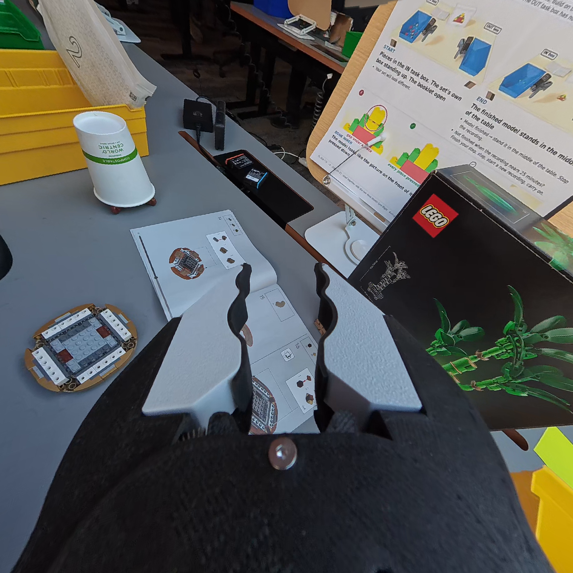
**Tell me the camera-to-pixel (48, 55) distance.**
about 44.9 centimeters

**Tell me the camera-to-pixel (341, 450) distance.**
about 5.1 centimeters

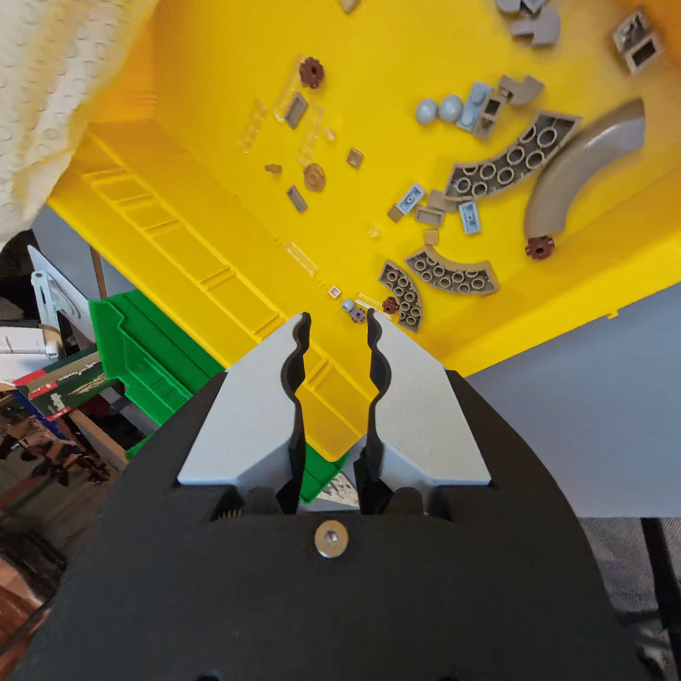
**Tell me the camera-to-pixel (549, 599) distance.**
about 4.3 centimeters

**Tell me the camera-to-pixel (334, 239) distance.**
about 20.1 centimeters

